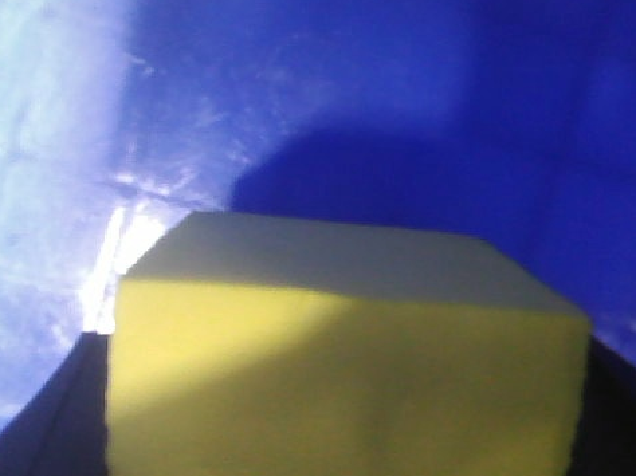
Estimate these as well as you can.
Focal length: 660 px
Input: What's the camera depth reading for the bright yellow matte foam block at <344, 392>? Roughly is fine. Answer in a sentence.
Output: Looking through the camera, the bright yellow matte foam block at <344, 392> is about 0.08 meters away.
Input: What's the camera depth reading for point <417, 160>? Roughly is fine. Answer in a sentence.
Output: Looking through the camera, point <417, 160> is about 0.14 meters away.
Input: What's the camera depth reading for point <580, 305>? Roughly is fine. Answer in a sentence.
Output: Looking through the camera, point <580, 305> is about 0.15 meters away.
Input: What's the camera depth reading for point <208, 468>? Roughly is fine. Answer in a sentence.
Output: Looking through the camera, point <208, 468> is about 0.08 meters away.
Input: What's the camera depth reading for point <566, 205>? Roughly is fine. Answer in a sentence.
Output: Looking through the camera, point <566, 205> is about 0.15 meters away.
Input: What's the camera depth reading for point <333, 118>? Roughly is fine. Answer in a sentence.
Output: Looking through the camera, point <333, 118> is about 0.14 meters away.
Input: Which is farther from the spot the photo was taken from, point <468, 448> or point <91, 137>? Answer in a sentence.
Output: Of the pair point <468, 448> and point <91, 137>, the one farther out is point <91, 137>.
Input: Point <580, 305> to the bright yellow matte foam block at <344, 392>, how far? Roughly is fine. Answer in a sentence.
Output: The real-world distance between point <580, 305> and the bright yellow matte foam block at <344, 392> is approximately 0.09 meters.
